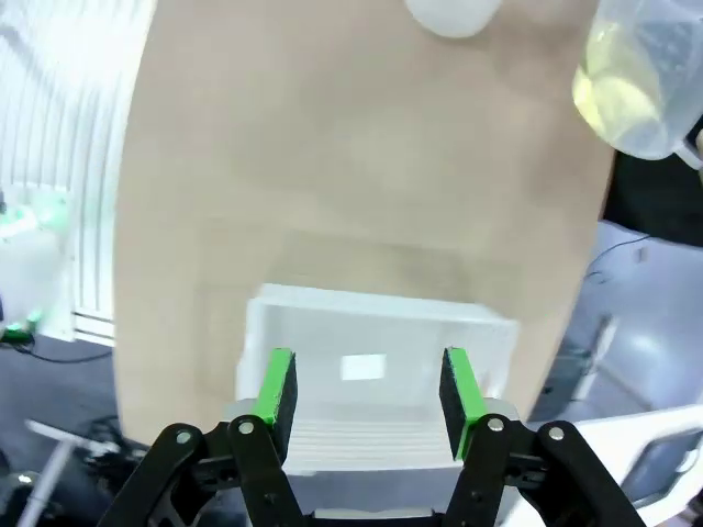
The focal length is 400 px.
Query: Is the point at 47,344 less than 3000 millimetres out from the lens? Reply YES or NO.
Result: YES.
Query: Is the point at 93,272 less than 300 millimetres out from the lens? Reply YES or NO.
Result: NO.
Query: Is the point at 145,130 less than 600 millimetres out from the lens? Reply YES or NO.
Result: YES.
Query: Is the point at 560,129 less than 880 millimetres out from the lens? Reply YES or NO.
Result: YES.
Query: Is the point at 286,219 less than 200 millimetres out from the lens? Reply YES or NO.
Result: NO.
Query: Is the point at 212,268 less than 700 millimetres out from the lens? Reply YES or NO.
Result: YES.
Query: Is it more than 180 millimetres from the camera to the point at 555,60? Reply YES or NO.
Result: YES.
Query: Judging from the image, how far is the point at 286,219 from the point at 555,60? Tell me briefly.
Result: Around 381 millimetres, point to point.
